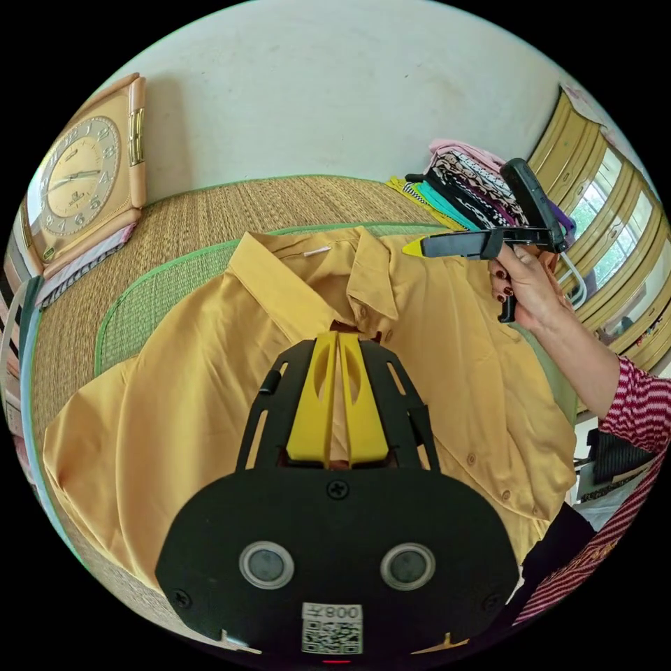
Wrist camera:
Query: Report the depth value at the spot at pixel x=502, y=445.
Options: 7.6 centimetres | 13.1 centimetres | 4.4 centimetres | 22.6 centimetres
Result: 22.6 centimetres
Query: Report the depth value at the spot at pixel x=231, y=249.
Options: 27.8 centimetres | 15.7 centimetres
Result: 27.8 centimetres
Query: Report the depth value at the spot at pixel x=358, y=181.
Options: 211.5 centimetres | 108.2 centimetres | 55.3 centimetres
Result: 55.3 centimetres
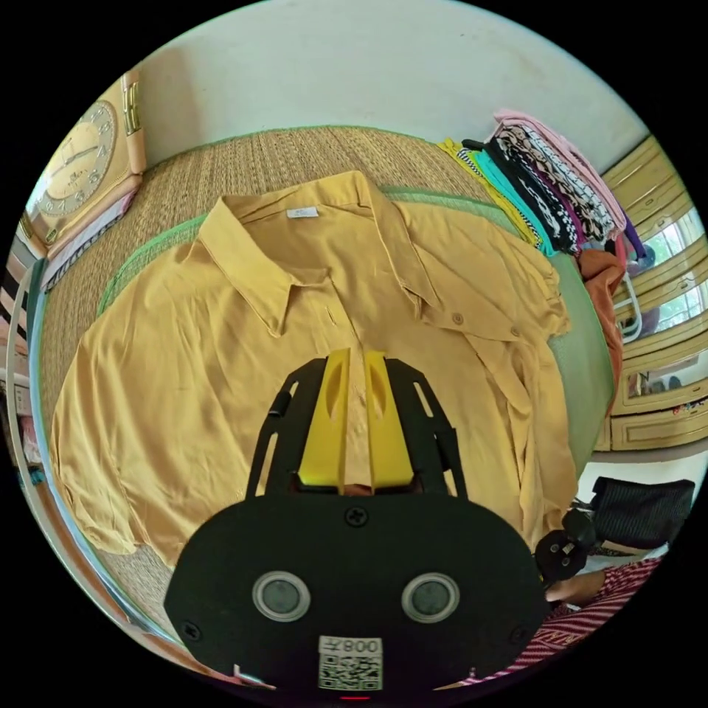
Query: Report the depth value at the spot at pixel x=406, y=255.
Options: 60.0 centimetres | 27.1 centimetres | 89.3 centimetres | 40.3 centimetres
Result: 27.1 centimetres
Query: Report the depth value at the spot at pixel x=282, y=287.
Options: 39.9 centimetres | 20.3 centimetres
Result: 20.3 centimetres
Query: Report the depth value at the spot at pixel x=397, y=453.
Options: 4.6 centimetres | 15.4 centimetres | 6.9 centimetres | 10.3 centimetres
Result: 6.9 centimetres
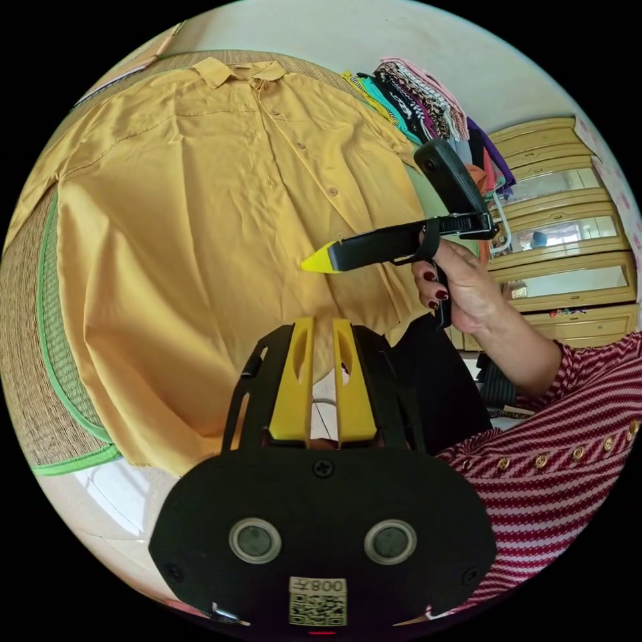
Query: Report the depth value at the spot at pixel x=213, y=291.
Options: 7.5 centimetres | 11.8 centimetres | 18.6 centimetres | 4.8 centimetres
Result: 18.6 centimetres
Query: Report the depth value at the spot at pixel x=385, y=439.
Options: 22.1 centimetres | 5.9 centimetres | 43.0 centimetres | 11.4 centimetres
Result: 5.9 centimetres
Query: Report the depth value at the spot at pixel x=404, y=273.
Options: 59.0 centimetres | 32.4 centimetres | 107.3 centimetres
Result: 32.4 centimetres
